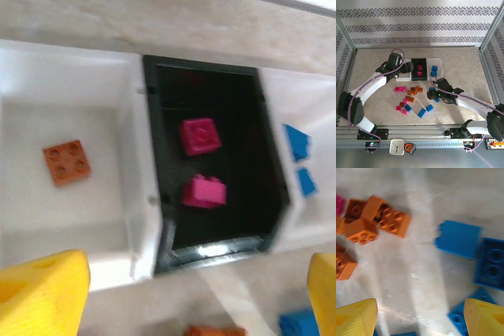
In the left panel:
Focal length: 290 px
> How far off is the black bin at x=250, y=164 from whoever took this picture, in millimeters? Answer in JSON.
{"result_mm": 297}
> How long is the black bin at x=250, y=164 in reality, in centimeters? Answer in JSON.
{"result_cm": 18.3}
